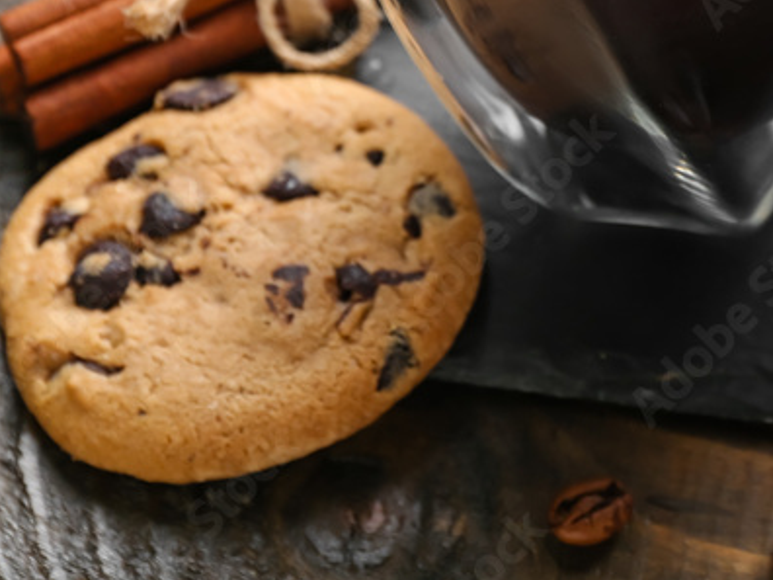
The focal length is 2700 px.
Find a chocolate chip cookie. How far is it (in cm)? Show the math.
Pixel: (239, 278)
Endpoints: (12, 368), (465, 184)
Apparent span = sqrt((465 - 12)^2 + (368 - 184)^2) = 489 px
Actual span: about 6.8 cm
Distance = focal length * actual span / apparent span = 2700 * 6.8 / 489 = 37.5 cm
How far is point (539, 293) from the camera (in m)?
0.383
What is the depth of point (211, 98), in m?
0.391
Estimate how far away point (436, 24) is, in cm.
37.3
